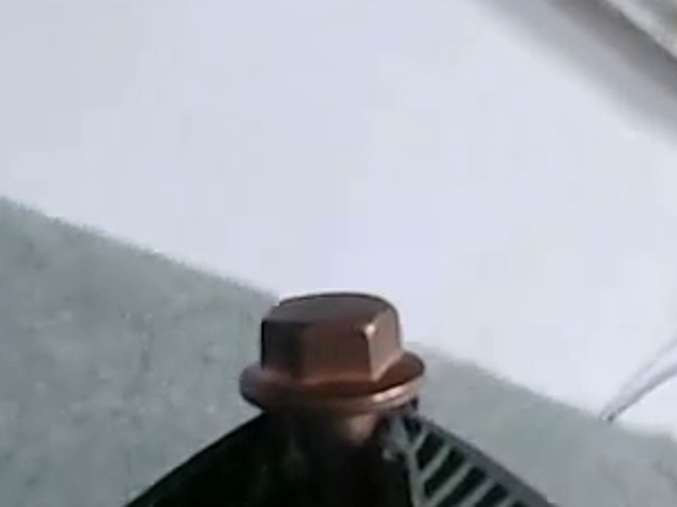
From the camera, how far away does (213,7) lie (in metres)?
0.468

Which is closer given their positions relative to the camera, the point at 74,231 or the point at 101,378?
the point at 101,378

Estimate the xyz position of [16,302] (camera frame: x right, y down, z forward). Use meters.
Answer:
(-0.130, 0.020, 0.411)

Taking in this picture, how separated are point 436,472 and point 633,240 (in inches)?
22.83

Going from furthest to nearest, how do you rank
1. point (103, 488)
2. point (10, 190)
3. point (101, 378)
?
1. point (10, 190)
2. point (101, 378)
3. point (103, 488)

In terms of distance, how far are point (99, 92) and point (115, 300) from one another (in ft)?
0.316

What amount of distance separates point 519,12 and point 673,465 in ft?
1.377

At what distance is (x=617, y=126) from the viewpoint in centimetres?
60.3

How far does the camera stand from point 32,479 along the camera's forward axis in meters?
0.327

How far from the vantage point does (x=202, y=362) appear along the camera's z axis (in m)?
0.460

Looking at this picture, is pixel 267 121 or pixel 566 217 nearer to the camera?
pixel 267 121

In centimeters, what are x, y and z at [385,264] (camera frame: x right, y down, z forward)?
(2.8, 0.7, 59.4)

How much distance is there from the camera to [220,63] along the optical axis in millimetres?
484

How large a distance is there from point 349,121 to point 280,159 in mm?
42

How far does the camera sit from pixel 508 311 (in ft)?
2.146

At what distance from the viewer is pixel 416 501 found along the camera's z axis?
0.353ft

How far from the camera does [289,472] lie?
0.386 ft

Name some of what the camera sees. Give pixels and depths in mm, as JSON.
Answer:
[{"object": "bolt", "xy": [331, 358], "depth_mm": 115}]
